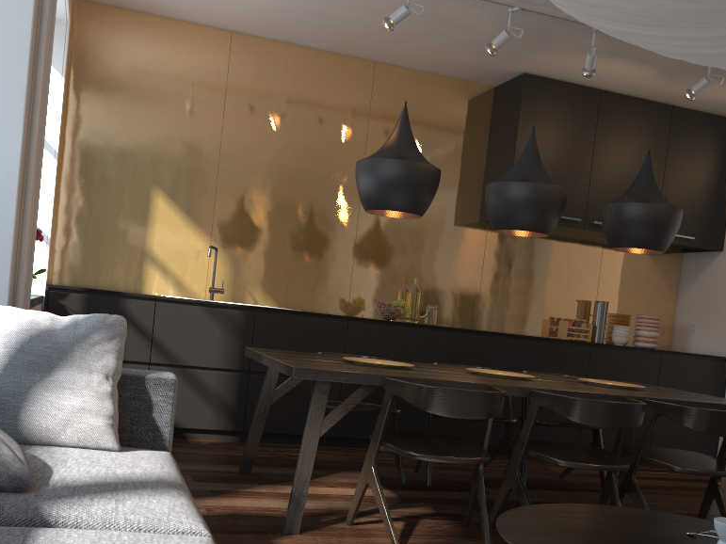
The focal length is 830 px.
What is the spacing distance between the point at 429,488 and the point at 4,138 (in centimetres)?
278

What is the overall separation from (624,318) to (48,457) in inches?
226

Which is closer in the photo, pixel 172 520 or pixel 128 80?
pixel 172 520

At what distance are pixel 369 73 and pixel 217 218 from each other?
1582 mm

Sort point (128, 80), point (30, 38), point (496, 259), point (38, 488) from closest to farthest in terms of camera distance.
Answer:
point (38, 488) < point (30, 38) < point (128, 80) < point (496, 259)

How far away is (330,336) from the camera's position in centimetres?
551

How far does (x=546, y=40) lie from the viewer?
5541mm

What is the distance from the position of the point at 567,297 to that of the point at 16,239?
486cm

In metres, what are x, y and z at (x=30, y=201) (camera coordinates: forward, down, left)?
(3.07, -0.25, 1.21)

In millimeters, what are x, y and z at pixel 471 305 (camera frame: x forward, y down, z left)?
(6603, 267, -857)

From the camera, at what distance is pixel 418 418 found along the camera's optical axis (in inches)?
224

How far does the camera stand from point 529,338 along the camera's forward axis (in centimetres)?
597

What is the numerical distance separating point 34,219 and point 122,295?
1389mm

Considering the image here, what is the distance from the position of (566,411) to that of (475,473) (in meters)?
0.50

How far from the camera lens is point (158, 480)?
216 centimetres

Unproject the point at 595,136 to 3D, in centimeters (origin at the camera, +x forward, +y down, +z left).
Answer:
(642, -101, -175)

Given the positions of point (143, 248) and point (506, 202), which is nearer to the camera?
point (506, 202)

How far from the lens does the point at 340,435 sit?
5.52m

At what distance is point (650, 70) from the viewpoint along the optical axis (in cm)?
589

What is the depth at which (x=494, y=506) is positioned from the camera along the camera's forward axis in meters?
3.73

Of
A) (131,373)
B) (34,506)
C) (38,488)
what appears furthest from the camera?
(131,373)

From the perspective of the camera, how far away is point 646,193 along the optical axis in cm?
440

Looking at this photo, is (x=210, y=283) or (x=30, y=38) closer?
(x=30, y=38)
